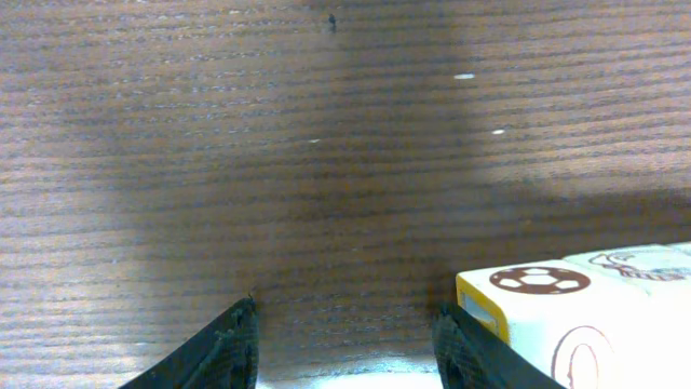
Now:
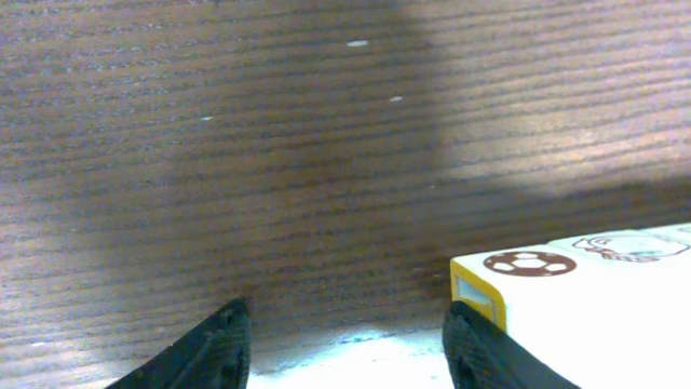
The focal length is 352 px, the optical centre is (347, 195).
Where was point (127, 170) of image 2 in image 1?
[237, 185]
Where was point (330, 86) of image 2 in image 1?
[435, 117]
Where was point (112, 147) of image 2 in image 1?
[225, 163]
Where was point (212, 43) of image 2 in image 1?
[326, 70]
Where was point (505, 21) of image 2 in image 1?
[614, 59]
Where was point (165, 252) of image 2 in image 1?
[264, 266]
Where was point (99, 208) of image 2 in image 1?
[207, 219]
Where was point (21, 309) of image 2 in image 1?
[129, 309]
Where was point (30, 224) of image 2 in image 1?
[145, 230]
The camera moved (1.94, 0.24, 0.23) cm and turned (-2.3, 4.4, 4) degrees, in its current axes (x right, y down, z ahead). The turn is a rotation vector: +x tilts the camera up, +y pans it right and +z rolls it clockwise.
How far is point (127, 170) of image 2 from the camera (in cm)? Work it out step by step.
Match in image 1: (237, 185)
Lens distortion: small
Corrected for the turn = (237, 185) rotated by (2.3, -4.4, -4) degrees = (205, 179)
Parallax in x = 205 - 127 = 78 px
Pixels from centre = 205 - 347 = -142 px
Depth = (focal length * move right - pixels from centre * move ahead) / parallax = (352 * 1.94 - (-142) * 0.23) / 78 = (682.88 - (-32.66)) / 78 = 715.54 / 78 = 9.2 cm
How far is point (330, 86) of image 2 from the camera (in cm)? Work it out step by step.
Match in image 1: (435, 117)
Lens distortion: small
Corrected for the turn = (435, 117) rotated by (2.3, -4.4, -4) degrees = (401, 98)
Parallax in x = 401 - 330 = 71 px
Pixels from centre = 401 - 347 = 54 px
Depth = (focal length * move right - pixels from centre * move ahead) / parallax = (352 * 1.94 - 54 * 0.23) / 71 = (682.88 - 12.42) / 71 = 670.46 / 71 = 9.4 cm
